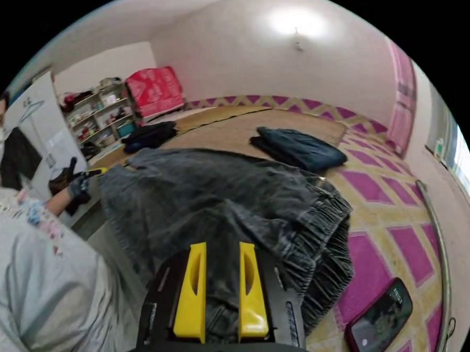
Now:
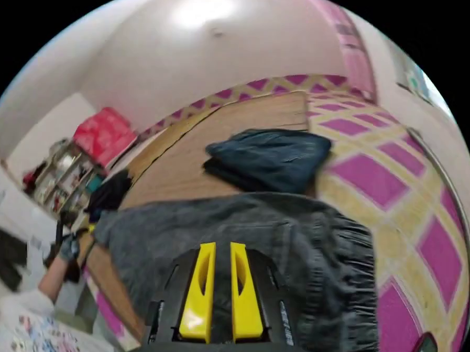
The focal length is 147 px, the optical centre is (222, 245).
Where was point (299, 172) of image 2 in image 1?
[318, 159]
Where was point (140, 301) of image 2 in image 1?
[175, 196]
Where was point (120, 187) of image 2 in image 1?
[167, 132]
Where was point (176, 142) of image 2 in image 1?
[225, 119]
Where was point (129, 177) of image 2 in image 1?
[175, 129]
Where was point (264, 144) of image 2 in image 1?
[300, 141]
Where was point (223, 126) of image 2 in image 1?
[270, 122]
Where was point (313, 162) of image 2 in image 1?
[329, 159]
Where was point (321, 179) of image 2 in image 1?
[331, 172]
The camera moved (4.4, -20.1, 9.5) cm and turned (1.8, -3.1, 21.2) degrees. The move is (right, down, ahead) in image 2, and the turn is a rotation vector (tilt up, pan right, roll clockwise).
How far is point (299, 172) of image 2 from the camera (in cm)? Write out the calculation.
Match in image 1: (318, 159)
Lens distortion: too large to triangulate
Depth ≈ 26.1 cm
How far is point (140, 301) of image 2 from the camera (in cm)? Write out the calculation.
Match in image 1: (175, 196)
Lens distortion: too large to triangulate
Depth ≈ 29.4 cm
